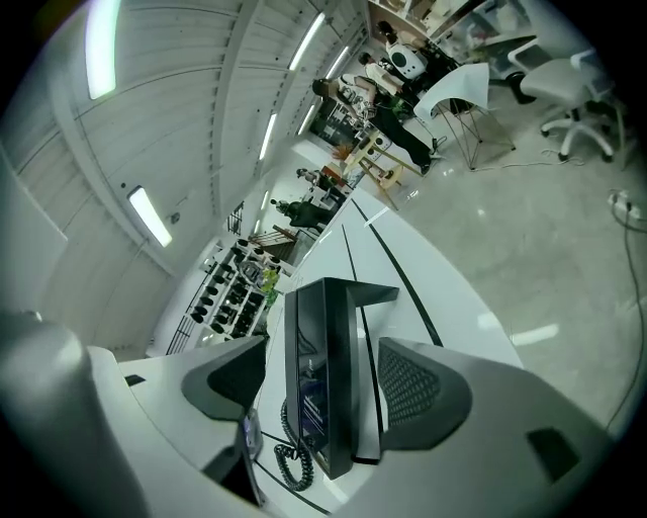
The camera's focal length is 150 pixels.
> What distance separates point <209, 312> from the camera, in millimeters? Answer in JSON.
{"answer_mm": 2413}
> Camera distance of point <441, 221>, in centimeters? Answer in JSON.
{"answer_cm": 101.3}
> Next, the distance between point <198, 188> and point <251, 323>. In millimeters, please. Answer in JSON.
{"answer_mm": 2788}
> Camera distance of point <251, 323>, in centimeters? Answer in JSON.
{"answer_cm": 271.8}
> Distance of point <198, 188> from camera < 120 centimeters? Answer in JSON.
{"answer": false}
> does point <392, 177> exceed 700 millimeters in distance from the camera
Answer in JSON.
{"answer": true}
